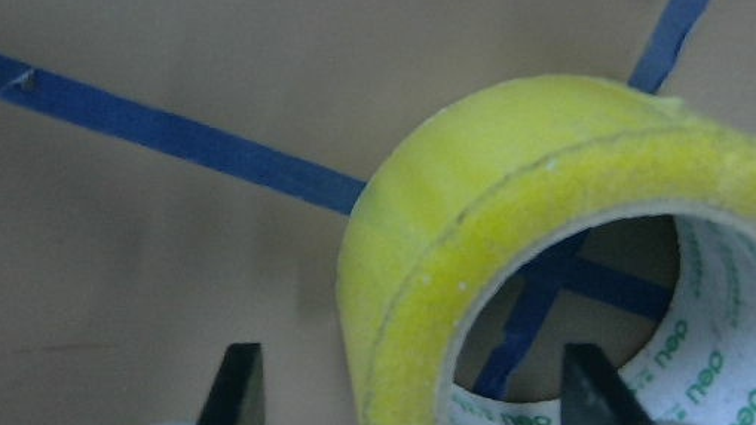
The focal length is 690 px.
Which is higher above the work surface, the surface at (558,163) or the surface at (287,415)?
surface at (558,163)

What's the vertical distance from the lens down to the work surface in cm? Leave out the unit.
16.2

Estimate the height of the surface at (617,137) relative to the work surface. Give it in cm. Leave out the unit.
4.7

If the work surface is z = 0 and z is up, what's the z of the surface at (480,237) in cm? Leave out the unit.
4.8

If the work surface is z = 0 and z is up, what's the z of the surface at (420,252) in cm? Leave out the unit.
4.5

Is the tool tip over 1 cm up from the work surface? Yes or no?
Yes.

